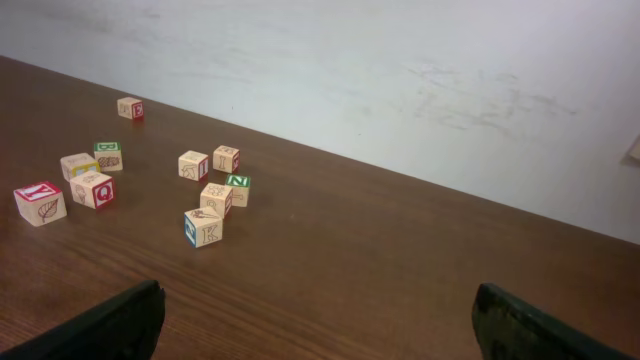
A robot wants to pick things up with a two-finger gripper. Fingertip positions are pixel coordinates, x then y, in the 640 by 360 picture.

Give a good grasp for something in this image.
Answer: [[79, 208], [121, 187]]

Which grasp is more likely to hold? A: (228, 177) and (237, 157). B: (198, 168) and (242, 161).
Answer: A

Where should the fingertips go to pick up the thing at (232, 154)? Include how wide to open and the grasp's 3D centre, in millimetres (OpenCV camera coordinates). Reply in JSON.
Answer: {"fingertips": [[206, 160], [245, 169]], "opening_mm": 62, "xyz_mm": [-141, -22, 502]}

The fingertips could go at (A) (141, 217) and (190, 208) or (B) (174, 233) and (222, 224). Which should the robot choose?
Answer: B

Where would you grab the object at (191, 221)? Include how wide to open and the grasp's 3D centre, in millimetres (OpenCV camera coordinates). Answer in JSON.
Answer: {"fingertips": [[175, 243], [227, 224]], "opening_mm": 61, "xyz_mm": [-125, 60, 357]}

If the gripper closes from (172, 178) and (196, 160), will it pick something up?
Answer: Yes

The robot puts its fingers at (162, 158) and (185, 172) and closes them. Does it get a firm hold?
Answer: No

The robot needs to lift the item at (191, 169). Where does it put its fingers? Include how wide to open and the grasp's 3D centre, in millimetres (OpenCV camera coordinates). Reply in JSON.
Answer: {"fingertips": [[175, 166], [200, 180]], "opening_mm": 52, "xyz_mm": [-183, -8, 458]}

